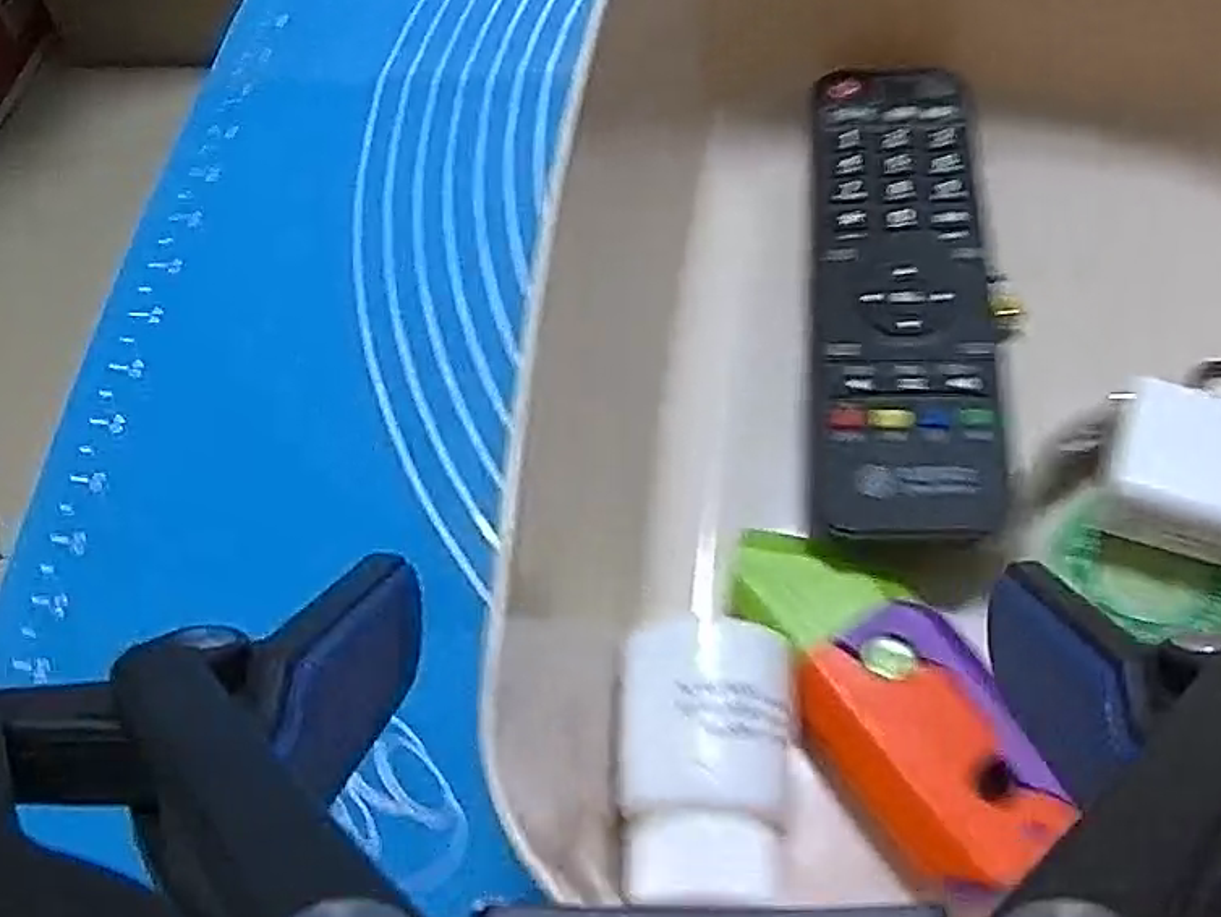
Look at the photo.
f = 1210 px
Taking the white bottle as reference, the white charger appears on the right side in the photo.
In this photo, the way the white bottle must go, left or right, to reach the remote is right.
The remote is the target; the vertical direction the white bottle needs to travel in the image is up.
